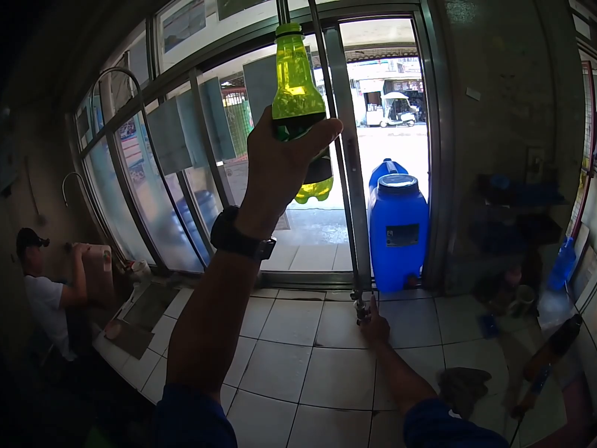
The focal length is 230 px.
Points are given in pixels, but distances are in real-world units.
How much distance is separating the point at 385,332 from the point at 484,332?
325mm

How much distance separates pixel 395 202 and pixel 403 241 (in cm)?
12.3

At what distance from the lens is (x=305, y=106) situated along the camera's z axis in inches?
8.11

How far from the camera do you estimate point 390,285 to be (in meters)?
0.729

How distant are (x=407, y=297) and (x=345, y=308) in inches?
9.19

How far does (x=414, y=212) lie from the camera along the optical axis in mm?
596

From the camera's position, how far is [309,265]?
103.2 centimetres

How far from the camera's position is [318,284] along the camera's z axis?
0.895 m

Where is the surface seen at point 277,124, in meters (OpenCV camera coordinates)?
(-0.023, -0.098, 0.213)

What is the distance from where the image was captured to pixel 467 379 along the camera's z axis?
376mm

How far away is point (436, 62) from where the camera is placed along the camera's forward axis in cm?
38.4

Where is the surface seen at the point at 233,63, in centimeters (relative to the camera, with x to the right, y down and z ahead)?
(-22.8, -51.0, 58.4)

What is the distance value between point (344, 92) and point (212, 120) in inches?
16.95

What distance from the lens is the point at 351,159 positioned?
627 mm

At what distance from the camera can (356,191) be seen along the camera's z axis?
2.234 feet

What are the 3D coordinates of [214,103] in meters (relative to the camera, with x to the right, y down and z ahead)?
(-0.296, -0.396, 0.657)
